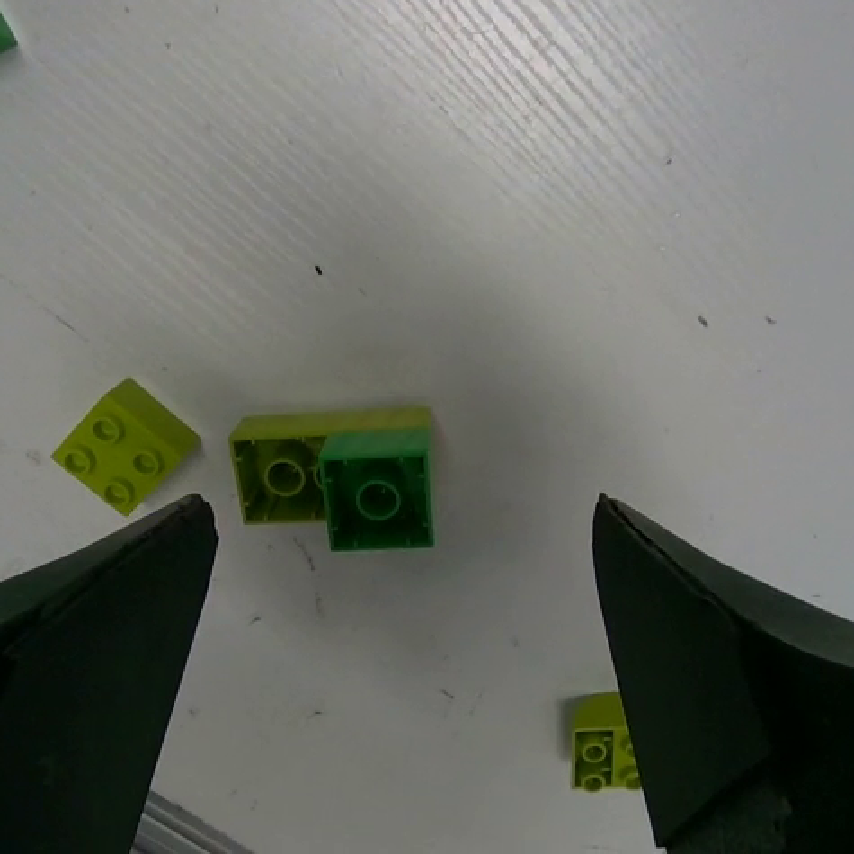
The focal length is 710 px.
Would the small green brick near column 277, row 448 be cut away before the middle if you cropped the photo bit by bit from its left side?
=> yes
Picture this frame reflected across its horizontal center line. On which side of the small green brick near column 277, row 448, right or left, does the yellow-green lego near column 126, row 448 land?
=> left
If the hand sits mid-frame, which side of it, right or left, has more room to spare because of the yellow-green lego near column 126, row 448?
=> right
